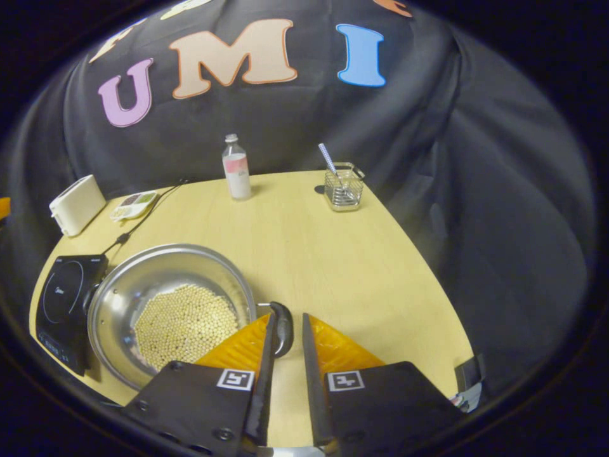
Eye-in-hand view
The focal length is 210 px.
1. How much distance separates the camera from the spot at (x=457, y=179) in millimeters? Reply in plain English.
The depth at the spot at (x=457, y=179) is 593 mm.
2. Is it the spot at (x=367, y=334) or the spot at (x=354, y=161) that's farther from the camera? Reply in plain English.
Of the pair the spot at (x=367, y=334) and the spot at (x=354, y=161), the one farther out is the spot at (x=354, y=161).
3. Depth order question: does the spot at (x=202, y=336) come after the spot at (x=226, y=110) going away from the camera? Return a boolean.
false
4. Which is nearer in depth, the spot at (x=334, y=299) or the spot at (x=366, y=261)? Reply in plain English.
Measured from the camera, the closer of the spot at (x=334, y=299) and the spot at (x=366, y=261) is the spot at (x=334, y=299).
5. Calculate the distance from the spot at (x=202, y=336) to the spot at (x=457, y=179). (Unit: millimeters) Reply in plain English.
distance from the spot at (x=202, y=336) to the spot at (x=457, y=179) is roughly 906 mm
